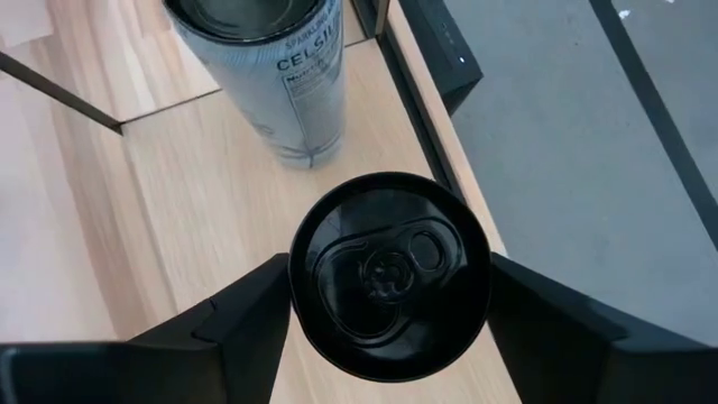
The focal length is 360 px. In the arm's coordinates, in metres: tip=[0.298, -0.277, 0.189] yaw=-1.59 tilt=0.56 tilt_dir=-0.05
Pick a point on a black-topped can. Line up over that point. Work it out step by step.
Black-topped can: pixel (390, 273)
Going straight down, the gripper lands at: (391, 265)
Gap right in the image ≈ -0.002 m
Gap up in the image ≈ -0.003 m
Image right, in the arm's axes = (cos(yaw), sin(yaw)) = (cos(-1.59), sin(-1.59)) = (-0.019, -1.000)
Image up, in the arm's axes = (-sin(yaw), cos(yaw)) = (1.000, -0.019)
Move = gap right × image right + gap up × image up = -0.002 × (-0.019, -1.000) + (-0.003) × (1.000, -0.019) = (-0.003, 0.002) m
Goal = tip + move = (0.298, -0.277) + (-0.003, 0.002) = (0.295, -0.275) m
Distance to move = √((-0.003)² + 0.002²) = 0.004 m
Already lined up (within 0.02 m)? 0.004 < 0.02, so yes
